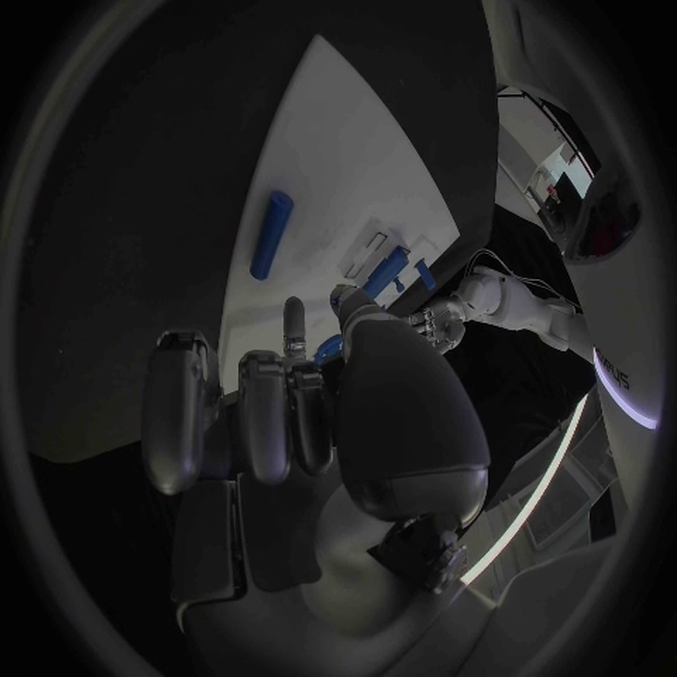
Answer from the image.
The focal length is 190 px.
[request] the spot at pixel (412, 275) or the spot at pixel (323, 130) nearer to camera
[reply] spot at pixel (323, 130)
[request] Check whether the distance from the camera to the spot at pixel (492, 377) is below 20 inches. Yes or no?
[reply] No.
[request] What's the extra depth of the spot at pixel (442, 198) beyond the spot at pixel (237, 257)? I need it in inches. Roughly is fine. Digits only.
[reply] 3
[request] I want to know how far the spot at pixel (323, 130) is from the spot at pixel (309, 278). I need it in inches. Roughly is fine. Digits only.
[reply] 5
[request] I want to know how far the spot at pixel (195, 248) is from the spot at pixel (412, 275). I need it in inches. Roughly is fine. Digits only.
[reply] 14
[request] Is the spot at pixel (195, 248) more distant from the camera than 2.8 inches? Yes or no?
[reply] Yes.
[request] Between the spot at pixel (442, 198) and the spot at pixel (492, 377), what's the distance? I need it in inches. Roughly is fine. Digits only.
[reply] 43
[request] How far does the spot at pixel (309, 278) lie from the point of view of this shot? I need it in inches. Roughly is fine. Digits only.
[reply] 7
